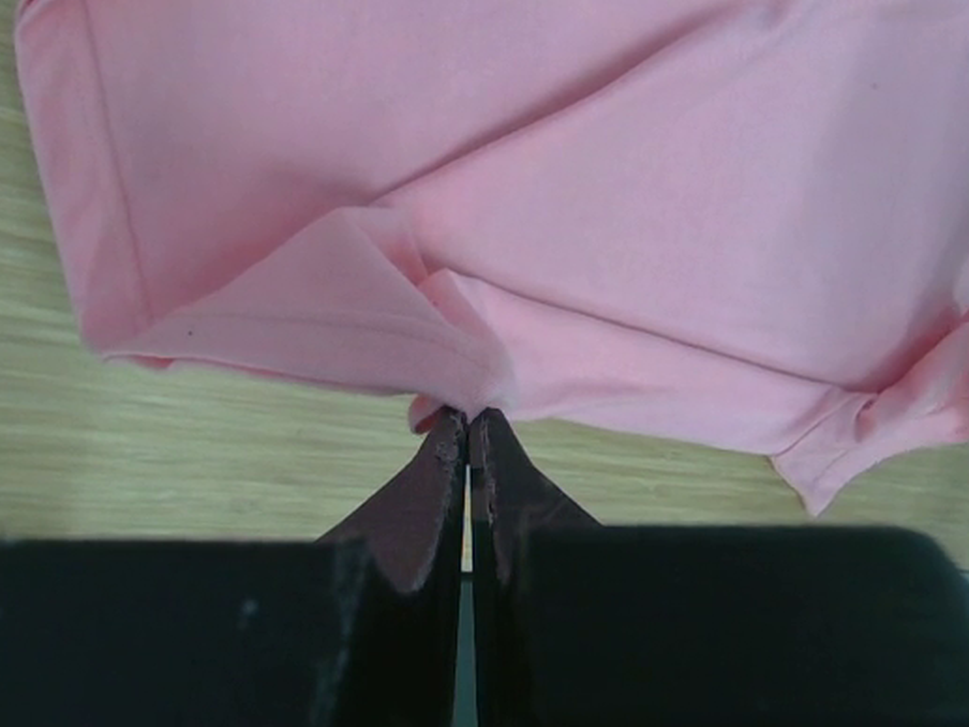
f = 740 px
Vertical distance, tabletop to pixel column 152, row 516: 0.0 inches
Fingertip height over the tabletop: 6.0 inches
